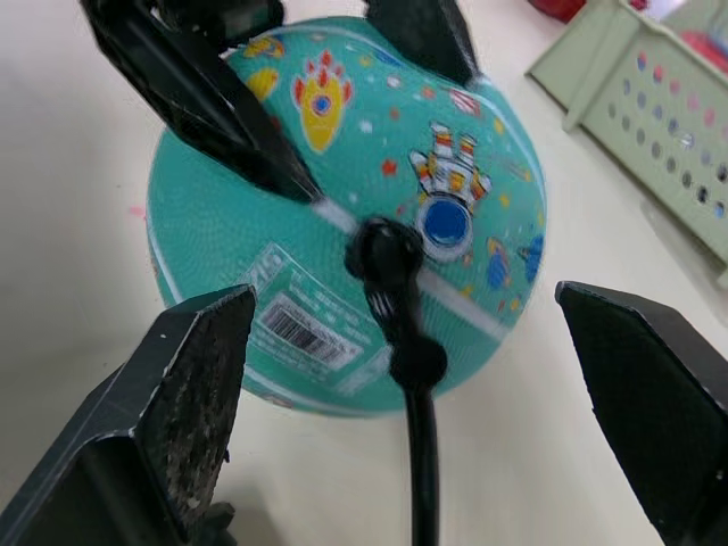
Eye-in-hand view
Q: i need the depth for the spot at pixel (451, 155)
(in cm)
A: About 13.9 centimeters
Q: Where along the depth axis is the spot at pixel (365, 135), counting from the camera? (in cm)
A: About 13.1 centimeters
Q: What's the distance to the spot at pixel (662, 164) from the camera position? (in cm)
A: About 40.1 centimeters
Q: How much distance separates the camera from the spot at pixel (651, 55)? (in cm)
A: About 37.4 centimeters
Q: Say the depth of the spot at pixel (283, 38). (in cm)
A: About 14.2 centimeters
